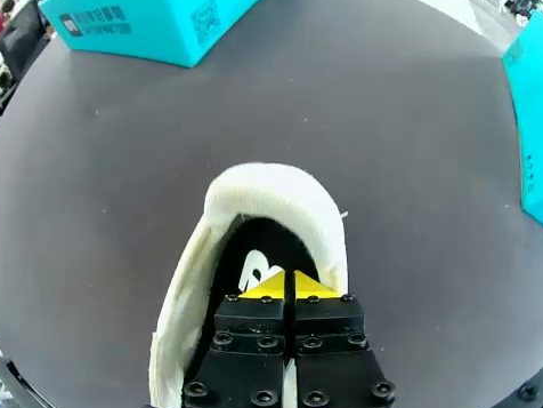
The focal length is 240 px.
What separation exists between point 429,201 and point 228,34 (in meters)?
0.282

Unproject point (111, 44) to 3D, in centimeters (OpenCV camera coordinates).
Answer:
(-22.6, -20.7, 21.7)

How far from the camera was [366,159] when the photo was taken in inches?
7.42

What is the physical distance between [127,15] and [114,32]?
56 millimetres

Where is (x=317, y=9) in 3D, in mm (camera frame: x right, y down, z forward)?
(56, -254, 236)

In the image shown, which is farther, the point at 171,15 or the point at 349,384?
the point at 171,15

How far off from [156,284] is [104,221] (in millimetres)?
83

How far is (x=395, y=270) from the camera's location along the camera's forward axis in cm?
16.8

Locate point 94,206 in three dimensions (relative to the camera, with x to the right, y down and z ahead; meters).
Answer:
(-0.180, 0.007, 0.195)

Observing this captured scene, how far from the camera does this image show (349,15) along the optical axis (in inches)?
9.12

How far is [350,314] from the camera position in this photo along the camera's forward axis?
0.075m

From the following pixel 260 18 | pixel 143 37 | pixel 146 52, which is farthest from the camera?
pixel 260 18

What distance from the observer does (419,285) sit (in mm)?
163

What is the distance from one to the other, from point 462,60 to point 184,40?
360mm

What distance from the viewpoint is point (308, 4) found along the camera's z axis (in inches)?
9.46

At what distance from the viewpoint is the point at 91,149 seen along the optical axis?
0.690ft

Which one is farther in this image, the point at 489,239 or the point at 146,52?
the point at 146,52

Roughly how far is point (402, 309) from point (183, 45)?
312 mm

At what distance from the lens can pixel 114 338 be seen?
0.546 ft

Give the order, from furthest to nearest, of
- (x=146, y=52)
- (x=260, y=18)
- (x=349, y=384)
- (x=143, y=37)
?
(x=260, y=18), (x=146, y=52), (x=143, y=37), (x=349, y=384)

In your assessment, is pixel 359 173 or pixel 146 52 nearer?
pixel 359 173

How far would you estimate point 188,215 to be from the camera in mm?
188

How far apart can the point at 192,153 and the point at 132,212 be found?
7.6 centimetres
